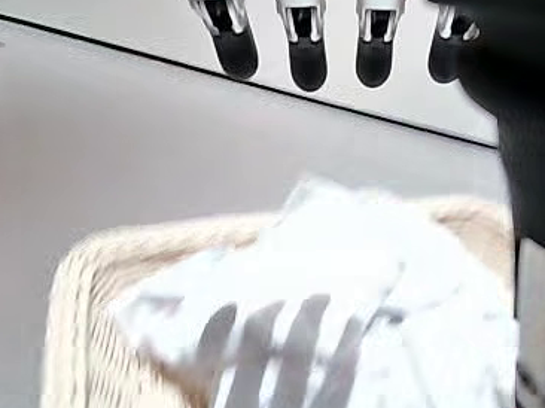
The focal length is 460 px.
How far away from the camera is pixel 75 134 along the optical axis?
40.66 inches

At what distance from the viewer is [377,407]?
0.248 metres

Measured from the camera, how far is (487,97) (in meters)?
0.063

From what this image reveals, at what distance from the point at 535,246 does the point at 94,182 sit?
0.866m

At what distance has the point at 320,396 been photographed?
25.0cm

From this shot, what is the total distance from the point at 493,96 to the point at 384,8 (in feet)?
0.356

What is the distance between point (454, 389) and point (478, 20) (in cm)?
24.4

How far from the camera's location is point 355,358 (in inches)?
10.17

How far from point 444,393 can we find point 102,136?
945 mm

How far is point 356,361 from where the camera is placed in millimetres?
257

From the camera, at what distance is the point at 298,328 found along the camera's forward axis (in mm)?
265

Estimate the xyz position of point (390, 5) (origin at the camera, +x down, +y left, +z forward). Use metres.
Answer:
(-0.068, -0.040, 0.156)

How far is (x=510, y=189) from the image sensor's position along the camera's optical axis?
74mm

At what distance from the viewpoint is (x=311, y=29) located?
175 millimetres

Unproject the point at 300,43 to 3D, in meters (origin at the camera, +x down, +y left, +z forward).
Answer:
(-0.061, -0.011, 0.178)

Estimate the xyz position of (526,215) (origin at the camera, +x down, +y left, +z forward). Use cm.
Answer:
(0.2, -4.1, 7.2)
